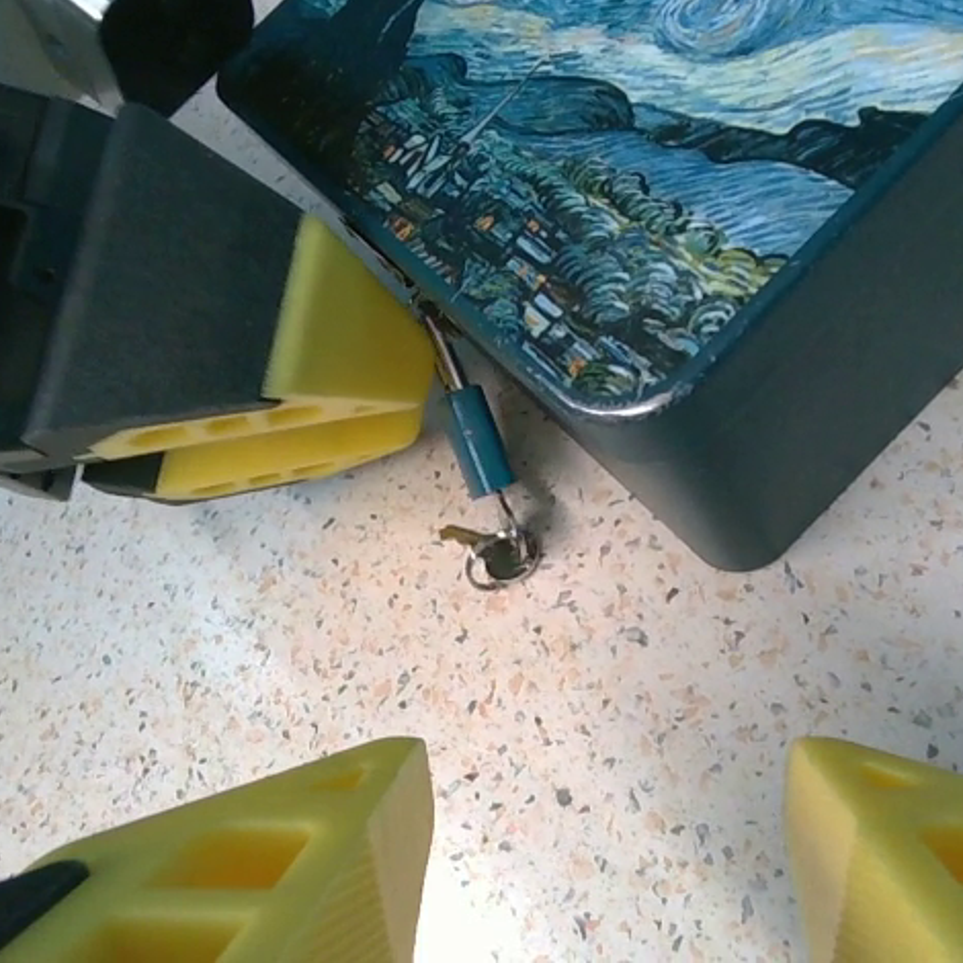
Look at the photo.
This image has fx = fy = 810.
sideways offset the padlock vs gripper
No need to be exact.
left by 3 centimetres
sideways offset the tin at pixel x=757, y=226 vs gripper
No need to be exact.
right by 2 centimetres
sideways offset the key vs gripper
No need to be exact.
left by 3 centimetres
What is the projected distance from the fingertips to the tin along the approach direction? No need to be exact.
5 centimetres
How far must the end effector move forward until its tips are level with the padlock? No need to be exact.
10 centimetres
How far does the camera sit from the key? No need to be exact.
19 centimetres
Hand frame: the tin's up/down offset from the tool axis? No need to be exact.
up by 5 centimetres
